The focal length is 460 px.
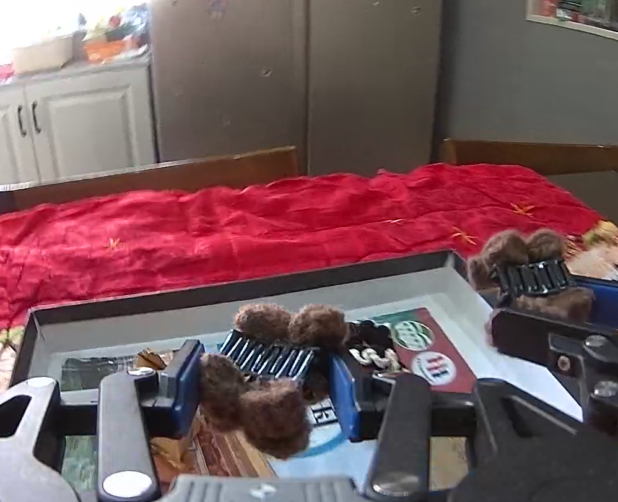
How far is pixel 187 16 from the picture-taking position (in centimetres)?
109.7

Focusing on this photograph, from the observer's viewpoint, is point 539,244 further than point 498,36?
No

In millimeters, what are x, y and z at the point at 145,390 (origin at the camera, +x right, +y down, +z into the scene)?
(-40, 35, 106)

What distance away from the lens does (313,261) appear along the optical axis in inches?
16.16

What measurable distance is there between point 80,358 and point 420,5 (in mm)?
1429

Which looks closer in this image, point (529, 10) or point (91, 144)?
point (529, 10)

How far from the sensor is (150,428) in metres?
0.101

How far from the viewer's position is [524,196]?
21.26 inches

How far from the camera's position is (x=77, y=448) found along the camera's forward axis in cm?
21.5

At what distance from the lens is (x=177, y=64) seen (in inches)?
45.51

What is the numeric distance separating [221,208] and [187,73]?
0.861 meters

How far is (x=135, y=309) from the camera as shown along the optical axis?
0.290 m

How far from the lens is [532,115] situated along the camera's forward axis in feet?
3.858

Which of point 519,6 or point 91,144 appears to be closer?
point 519,6

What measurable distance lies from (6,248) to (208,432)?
30.2 cm

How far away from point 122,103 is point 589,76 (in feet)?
4.826

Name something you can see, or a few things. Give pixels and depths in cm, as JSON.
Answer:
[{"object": "open box", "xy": [208, 289], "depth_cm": 30.4}, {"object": "brown fuzzy hair clip", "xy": [270, 374], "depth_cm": 14.0}]

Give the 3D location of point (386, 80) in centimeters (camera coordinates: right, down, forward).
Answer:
(25.2, -53.6, 138.2)
